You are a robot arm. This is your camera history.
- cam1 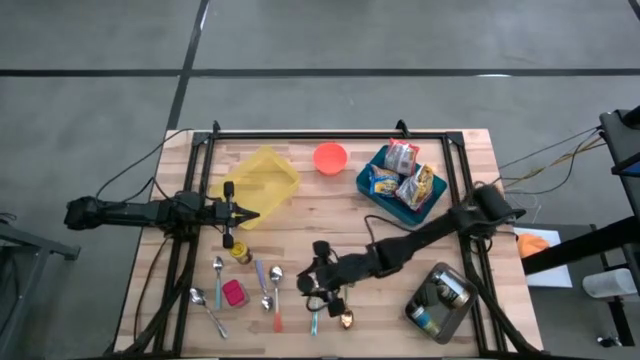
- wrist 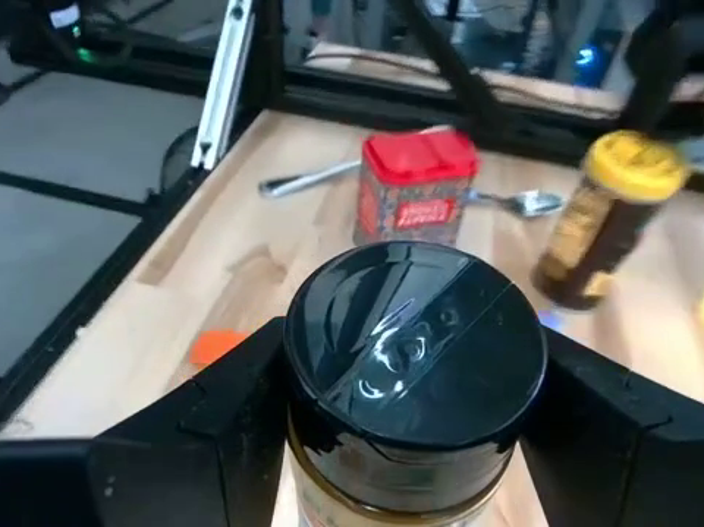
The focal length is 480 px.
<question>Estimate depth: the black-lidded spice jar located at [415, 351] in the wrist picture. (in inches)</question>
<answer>3.2</answer>
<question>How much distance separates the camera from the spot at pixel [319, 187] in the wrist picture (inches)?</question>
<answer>15.3</answer>
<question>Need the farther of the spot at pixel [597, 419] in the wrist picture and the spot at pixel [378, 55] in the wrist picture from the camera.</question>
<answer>spot at pixel [378, 55] in the wrist picture</answer>
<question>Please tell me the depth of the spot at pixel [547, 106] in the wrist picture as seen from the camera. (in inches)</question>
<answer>20.0</answer>
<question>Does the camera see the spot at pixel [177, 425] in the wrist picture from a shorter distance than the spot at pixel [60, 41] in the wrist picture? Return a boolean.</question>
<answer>true</answer>
